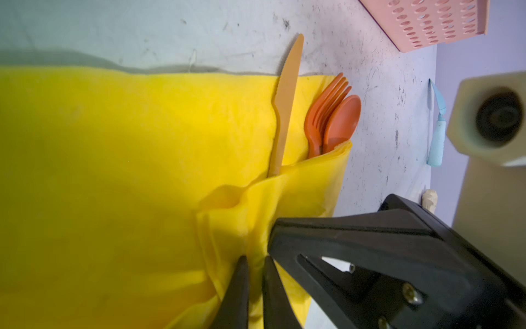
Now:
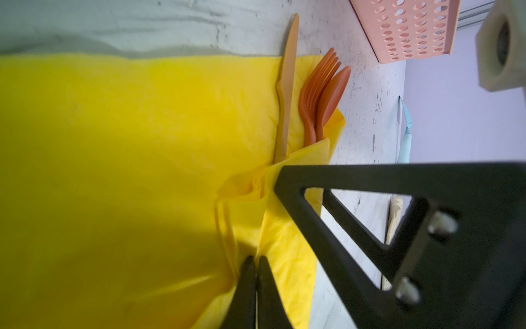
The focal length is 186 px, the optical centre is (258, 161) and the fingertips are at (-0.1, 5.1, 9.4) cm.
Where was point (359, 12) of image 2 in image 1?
[370, 7]
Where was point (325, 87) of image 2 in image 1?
[333, 110]
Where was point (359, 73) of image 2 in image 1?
[374, 71]
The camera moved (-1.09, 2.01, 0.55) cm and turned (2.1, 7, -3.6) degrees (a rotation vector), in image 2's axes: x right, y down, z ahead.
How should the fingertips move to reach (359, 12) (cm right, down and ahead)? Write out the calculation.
In image 1: (370, 7)
Lens distortion: small
With the camera's turn undone = (370, 7) rotated by (-2.1, -7, 3.6) degrees = (347, 33)
Disparity in y = 33 - 12 = 21 px
Pixels from centre = 33 - 161 = -128 px
Depth = (focal length · move down - pixels from centre · move ahead) / disparity = (186 · 2.01 - (-128) · 0.55) / 21 = (373.86 - (-70.4)) / 21 = 444.26 / 21 = 21.2 cm
Right of the camera ≈ 11.7 cm
Down from the camera ≈ -16.1 cm
From the fingertips = (right, down, depth) - fingertips = (11.7, -16.1, 21.2) - (-0.1, 5.1, 9.4) = (11.8, -21.2, 11.8) cm
Between the fingers? no
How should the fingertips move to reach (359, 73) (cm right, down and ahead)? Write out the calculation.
In image 1: (374, 71)
Lens distortion: small
With the camera's turn undone = (374, 71) rotated by (-2.1, -7, 3.6) degrees = (348, 91)
Disparity in y = 91 - 73 = 18 px
Pixels from centre = 91 - 161 = -70 px
Depth = (focal length · move down - pixels from centre · move ahead) / disparity = (186 · 2.01 - (-70) · 0.55) / 18 = (373.86 - (-38.5)) / 18 = 412.36 / 18 = 22.9 cm
Right of the camera ≈ 12.5 cm
Down from the camera ≈ -10.2 cm
From the fingertips = (right, down, depth) - fingertips = (12.5, -10.2, 22.9) - (-0.1, 5.1, 9.4) = (12.6, -15.3, 13.5) cm
Between the fingers? no
